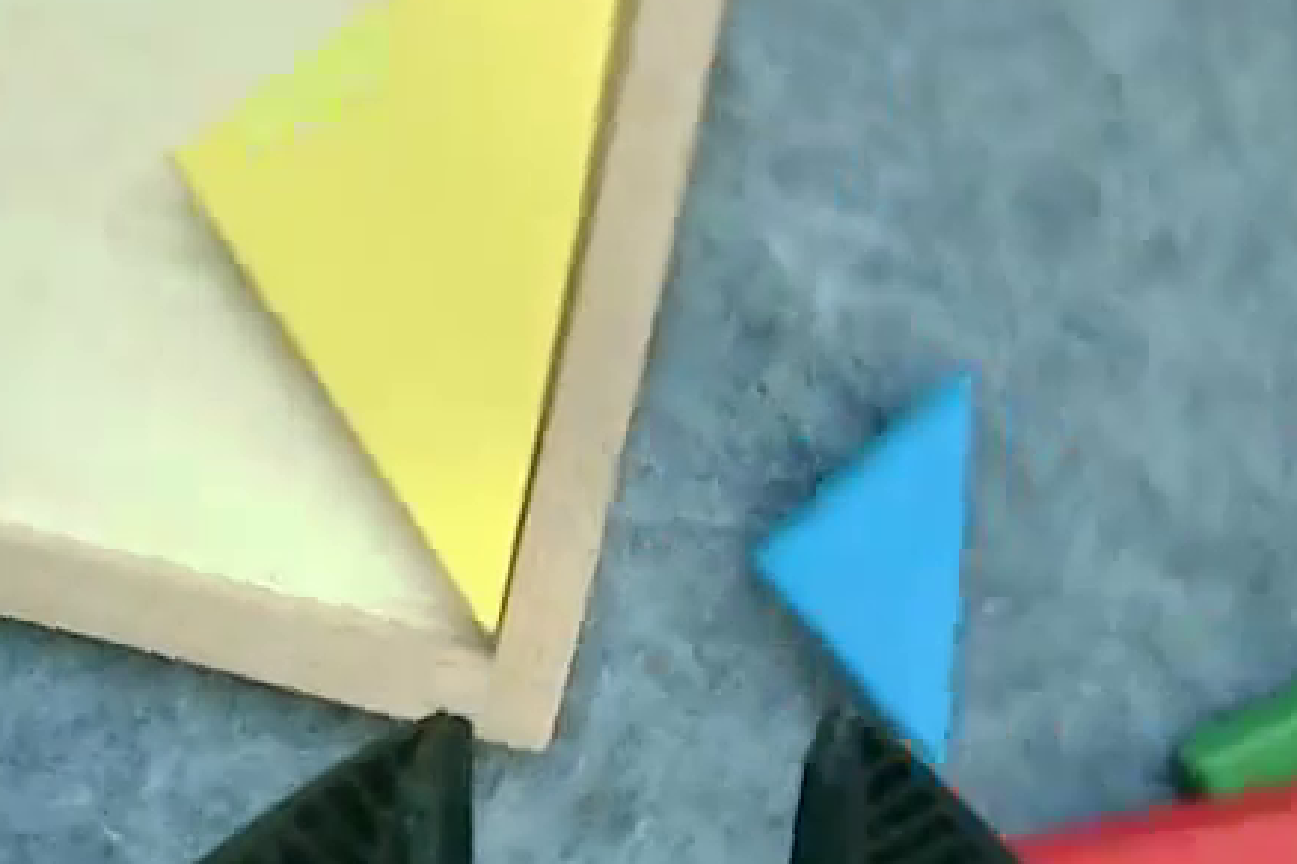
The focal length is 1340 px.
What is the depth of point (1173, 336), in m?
0.164
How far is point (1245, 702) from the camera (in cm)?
16.8
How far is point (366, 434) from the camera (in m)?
0.163
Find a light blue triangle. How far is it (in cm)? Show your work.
Location: (865, 562)
Opposite edges: (757, 556), (959, 569)
Span in pixels = √((959 - 757)² + (569 - 556)²) = 202 px
Actual span ≈ 2.4 cm
Depth = focal length × actual span / span in pixels = 1340 × 2.4 / 202 = 15.9 cm
